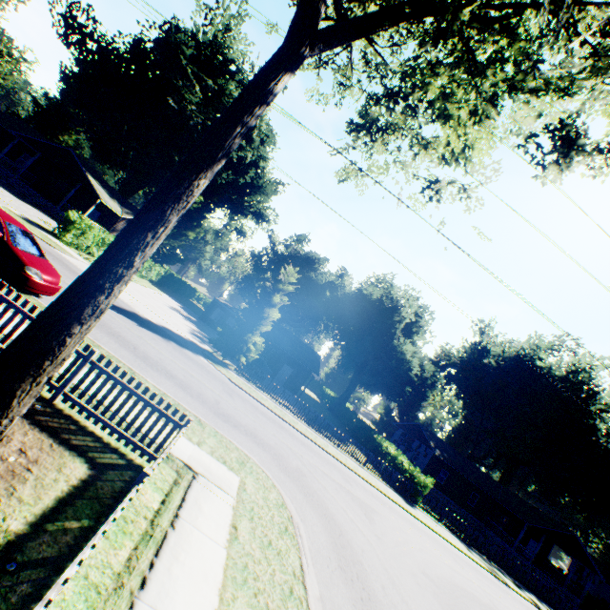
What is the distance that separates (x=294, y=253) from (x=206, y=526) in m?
55.1

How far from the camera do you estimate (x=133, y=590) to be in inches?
155

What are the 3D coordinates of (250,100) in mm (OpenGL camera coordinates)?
(-934, 3482, -5195)

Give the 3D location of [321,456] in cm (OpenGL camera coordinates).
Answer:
(97, -882, -1781)

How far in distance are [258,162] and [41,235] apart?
35.7 meters

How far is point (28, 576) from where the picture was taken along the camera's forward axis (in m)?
3.42

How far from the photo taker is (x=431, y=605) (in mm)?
9711

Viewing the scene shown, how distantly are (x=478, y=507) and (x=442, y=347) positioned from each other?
3494cm

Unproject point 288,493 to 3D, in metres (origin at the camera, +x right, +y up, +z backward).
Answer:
(-0.55, -6.17, -10.00)

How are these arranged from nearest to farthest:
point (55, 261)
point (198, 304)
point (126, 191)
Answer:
point (55, 261)
point (126, 191)
point (198, 304)

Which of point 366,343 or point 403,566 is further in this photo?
point 366,343

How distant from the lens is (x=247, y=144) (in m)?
47.6

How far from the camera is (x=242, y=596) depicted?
5.00 meters

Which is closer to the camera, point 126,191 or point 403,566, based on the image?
point 403,566

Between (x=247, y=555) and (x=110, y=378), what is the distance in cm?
452

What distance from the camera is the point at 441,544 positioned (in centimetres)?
1831

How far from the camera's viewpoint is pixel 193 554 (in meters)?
5.10

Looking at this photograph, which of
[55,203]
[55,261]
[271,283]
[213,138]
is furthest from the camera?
[55,203]

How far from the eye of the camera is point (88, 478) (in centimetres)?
515

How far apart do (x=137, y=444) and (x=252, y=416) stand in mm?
9354

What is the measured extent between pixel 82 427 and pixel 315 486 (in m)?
9.32

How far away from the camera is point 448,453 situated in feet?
132

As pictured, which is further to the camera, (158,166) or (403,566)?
(158,166)
